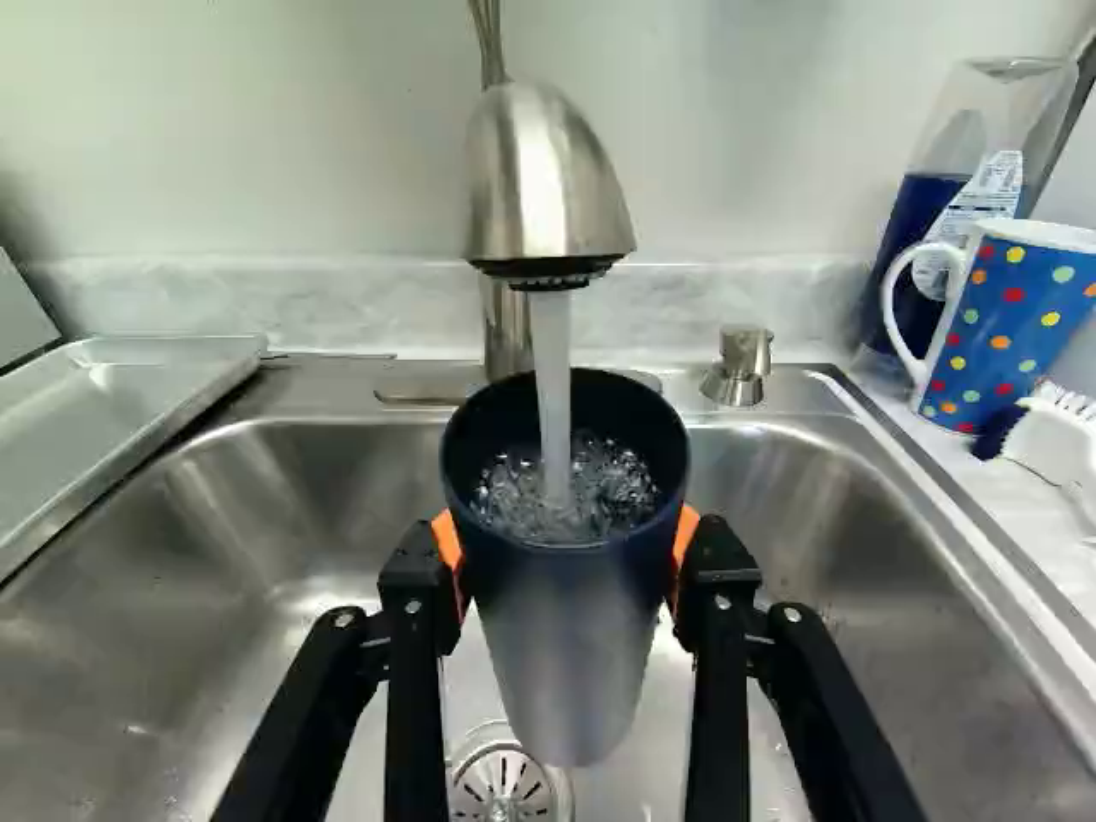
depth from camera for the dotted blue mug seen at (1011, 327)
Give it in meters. 0.262 m
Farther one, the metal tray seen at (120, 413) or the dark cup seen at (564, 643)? The metal tray
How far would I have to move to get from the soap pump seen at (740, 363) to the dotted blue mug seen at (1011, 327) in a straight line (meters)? 0.168 m
